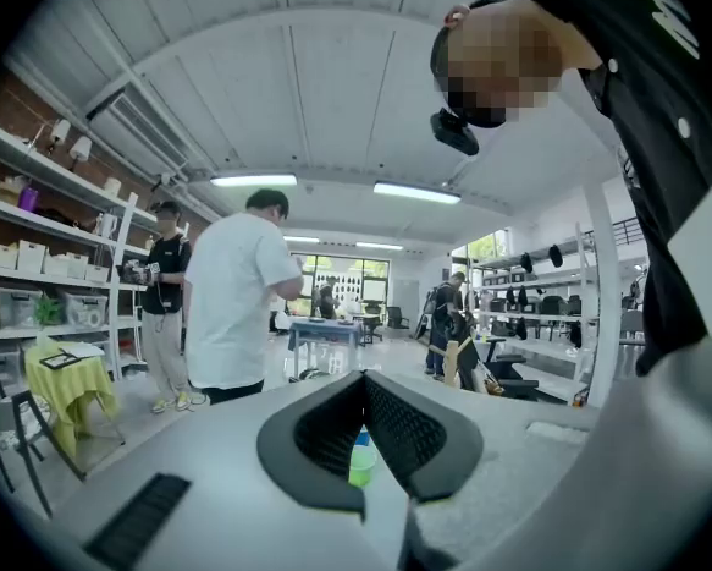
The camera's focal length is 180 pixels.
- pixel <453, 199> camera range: 2.22 metres.
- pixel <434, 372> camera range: 2.75 metres.
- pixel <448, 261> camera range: 5.78 metres.
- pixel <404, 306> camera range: 5.64 metres.
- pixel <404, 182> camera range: 2.52 metres.
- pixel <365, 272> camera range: 5.61 metres.
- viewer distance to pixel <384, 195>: 3.01 metres.
